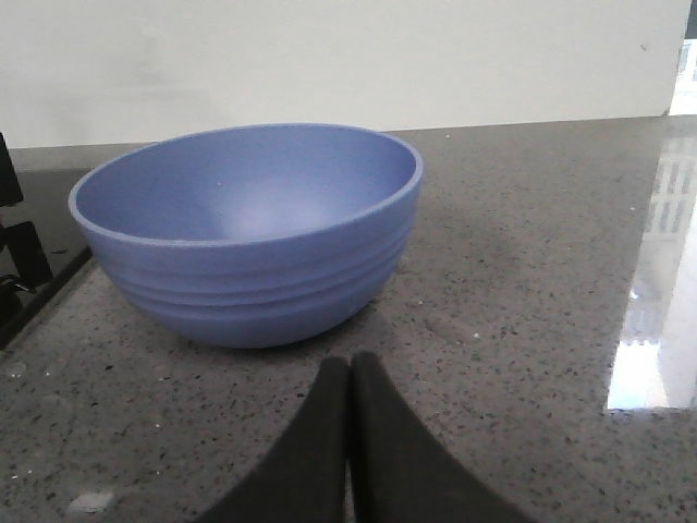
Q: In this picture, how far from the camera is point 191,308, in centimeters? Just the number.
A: 18.9
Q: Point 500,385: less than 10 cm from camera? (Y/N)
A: N
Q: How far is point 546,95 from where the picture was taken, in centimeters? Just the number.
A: 54.8
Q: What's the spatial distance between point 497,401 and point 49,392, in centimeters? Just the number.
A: 18.2
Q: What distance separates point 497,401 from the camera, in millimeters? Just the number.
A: 205
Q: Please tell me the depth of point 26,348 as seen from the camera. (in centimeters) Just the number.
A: 25.2
